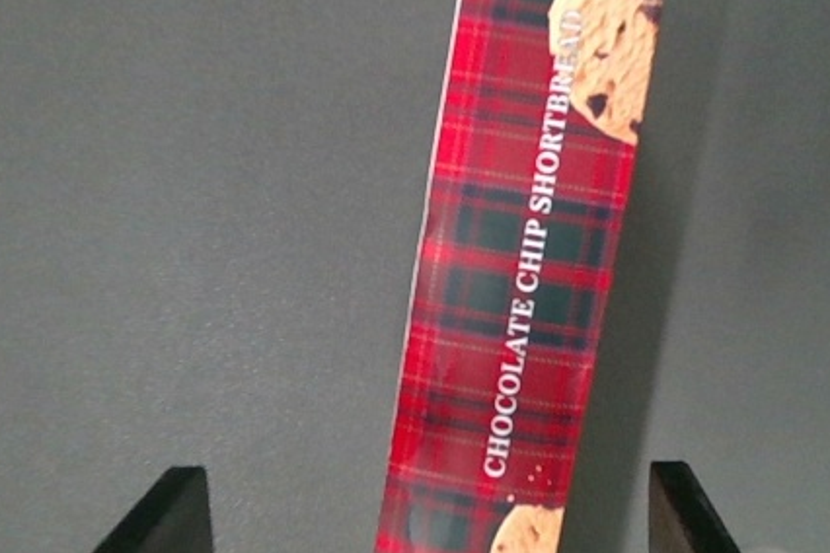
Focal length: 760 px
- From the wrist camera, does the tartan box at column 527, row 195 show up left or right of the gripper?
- Confirmed: right.
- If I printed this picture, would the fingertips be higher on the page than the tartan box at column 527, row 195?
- No.
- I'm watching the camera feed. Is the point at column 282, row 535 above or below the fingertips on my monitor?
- In the shot, the point at column 282, row 535 is below the fingertips.
